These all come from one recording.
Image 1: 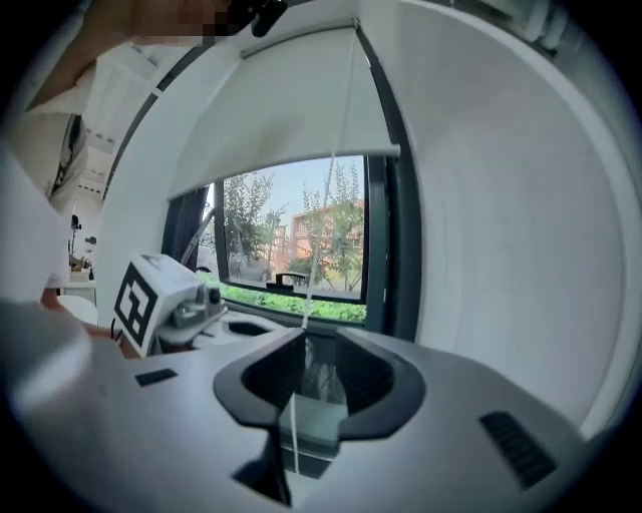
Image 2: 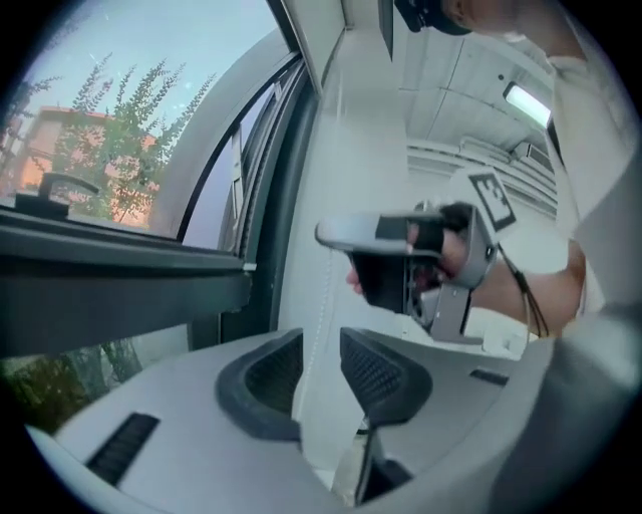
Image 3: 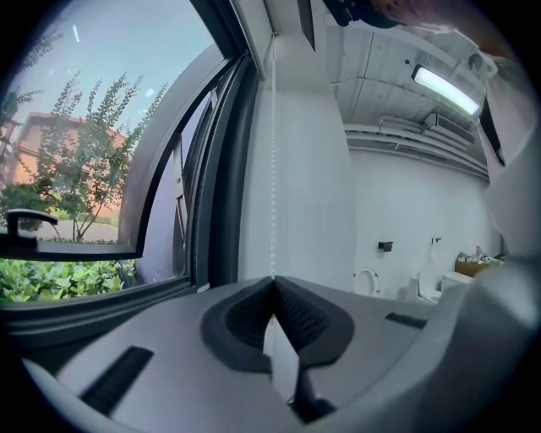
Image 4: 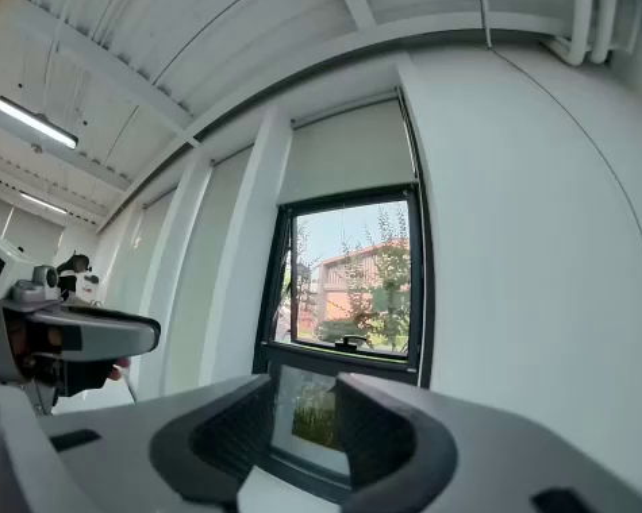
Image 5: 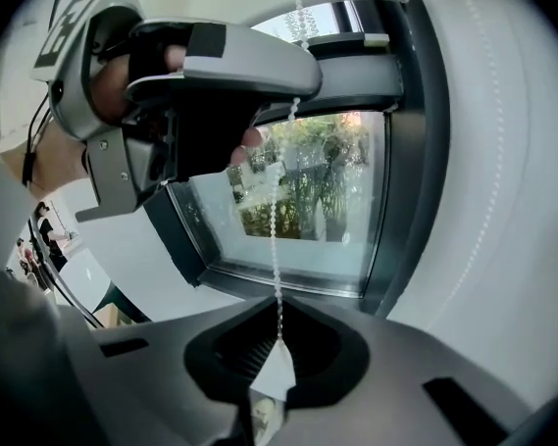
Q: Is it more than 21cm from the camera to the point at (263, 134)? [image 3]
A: yes
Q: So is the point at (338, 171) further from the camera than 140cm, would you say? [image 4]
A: no
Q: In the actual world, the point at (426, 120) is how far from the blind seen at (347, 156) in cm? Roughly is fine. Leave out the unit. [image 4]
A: 46
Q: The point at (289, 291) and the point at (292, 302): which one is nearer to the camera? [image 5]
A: point at (292, 302)
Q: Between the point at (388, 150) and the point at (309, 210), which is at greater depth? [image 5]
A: point at (309, 210)
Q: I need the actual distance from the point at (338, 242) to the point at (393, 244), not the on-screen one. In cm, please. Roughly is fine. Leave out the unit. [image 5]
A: 22
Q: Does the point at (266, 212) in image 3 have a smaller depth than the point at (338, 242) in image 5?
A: yes
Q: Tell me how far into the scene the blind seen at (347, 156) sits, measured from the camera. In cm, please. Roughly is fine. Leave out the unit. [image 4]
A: 104
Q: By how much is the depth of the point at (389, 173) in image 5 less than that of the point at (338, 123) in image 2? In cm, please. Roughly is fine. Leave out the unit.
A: 6
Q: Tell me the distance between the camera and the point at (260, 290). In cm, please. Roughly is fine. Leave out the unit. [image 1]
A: 60
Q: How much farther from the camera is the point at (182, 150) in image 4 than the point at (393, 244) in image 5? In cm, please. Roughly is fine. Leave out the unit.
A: 153
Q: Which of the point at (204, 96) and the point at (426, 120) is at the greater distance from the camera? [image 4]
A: point at (204, 96)
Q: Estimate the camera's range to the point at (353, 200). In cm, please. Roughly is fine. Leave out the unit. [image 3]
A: 22
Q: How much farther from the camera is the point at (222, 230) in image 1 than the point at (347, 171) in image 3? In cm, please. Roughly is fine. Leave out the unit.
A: 40
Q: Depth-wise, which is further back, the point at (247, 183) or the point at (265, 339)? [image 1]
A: point at (247, 183)
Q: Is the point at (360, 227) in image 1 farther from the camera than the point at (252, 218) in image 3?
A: yes
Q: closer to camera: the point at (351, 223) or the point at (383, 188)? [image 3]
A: point at (351, 223)
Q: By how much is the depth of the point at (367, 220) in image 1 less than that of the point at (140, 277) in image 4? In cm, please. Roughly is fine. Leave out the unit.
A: 131
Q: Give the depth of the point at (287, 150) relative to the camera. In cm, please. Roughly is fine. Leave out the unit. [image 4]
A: 126
